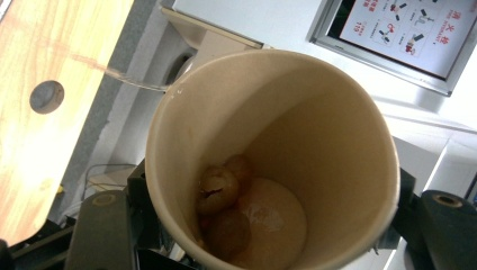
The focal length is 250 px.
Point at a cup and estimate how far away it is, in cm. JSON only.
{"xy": [267, 104], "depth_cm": 11.2}
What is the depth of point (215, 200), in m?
0.12
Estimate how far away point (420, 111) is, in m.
1.37
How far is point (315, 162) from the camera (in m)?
0.12
